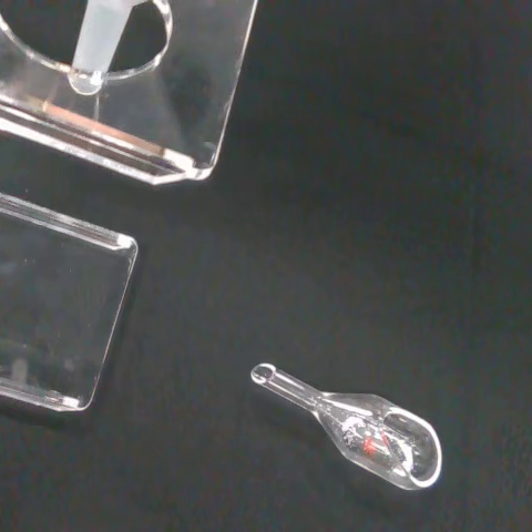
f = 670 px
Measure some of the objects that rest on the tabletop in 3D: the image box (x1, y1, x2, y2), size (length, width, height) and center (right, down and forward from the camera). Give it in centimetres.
- clear glass weighing funnel: [252, 364, 442, 490], [10.5, 3.0, 2.0], [4.2, 8.0, 35.2] cm

